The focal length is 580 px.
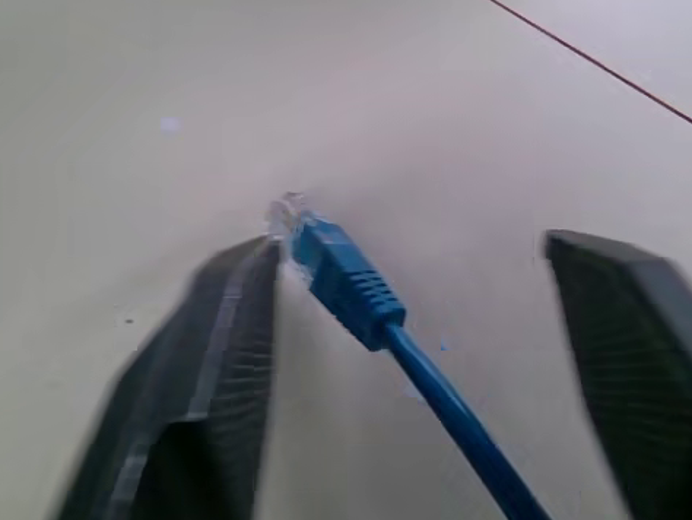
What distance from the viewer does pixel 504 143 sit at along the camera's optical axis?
14.6cm

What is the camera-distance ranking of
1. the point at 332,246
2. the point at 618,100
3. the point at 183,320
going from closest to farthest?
the point at 183,320 → the point at 332,246 → the point at 618,100

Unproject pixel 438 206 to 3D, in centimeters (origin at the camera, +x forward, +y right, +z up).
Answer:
(13.3, 2.1, 1.2)

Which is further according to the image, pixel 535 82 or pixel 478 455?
pixel 535 82

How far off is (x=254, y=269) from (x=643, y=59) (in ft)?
0.46

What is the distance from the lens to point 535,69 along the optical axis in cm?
16.1

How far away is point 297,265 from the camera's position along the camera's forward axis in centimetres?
12.3

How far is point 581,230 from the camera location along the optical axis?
0.423ft

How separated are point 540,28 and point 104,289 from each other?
14.3cm

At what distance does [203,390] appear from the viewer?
0.06 meters

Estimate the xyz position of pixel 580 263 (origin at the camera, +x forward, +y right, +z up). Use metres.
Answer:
(0.089, 0.036, -0.001)

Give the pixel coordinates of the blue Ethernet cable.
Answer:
[384,323]

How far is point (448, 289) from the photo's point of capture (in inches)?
4.57

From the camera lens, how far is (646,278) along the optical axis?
0.07 metres

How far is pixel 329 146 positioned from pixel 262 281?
0.06 metres

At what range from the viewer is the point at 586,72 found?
0.16 m

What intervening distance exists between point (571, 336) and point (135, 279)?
0.09 metres

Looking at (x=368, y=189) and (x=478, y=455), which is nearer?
(x=478, y=455)
